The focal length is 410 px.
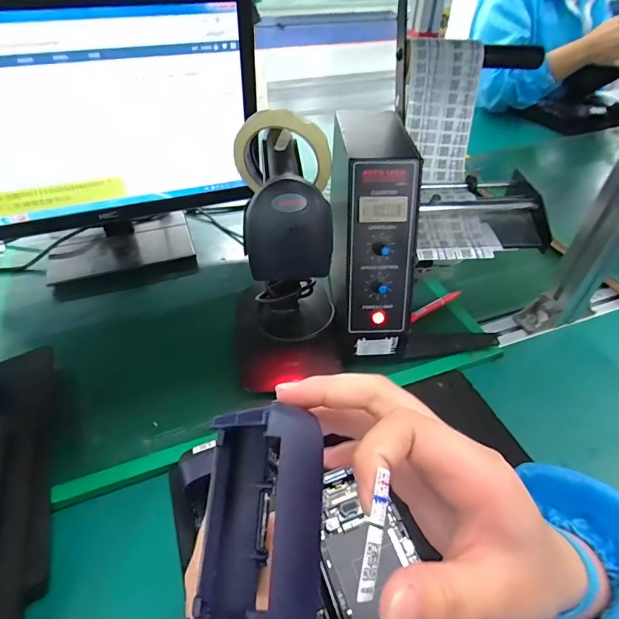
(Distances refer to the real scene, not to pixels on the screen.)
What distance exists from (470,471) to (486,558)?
2.9cm

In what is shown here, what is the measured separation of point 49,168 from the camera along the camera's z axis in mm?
524

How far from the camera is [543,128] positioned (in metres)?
1.29

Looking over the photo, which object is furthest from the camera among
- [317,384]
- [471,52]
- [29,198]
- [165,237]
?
[165,237]

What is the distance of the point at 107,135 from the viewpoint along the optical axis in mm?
533

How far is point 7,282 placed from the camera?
1.863 ft

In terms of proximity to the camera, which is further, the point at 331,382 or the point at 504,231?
the point at 504,231

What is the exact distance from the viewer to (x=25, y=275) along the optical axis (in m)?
0.57

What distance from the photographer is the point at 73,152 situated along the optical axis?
0.53 m

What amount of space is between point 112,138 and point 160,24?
160 mm

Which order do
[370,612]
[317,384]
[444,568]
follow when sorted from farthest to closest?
[370,612]
[317,384]
[444,568]

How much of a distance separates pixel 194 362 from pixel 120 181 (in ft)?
0.90

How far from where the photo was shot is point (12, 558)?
1.030 feet

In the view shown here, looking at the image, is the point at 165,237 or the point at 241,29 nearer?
the point at 241,29

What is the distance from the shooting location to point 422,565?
130 mm

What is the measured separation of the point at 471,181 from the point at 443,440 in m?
0.41

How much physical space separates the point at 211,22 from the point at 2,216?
36.1cm

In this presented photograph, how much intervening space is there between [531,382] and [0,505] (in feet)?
2.02

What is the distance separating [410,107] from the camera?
18.19 inches

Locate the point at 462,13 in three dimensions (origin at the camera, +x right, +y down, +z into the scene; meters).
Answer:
(0.775, -1.498, 2.064)

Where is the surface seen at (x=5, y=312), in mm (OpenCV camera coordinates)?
(-409, 5, 548)

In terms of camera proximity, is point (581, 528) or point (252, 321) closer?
point (581, 528)

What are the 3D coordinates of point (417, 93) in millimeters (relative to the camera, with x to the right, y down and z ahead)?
(120, -240, 454)
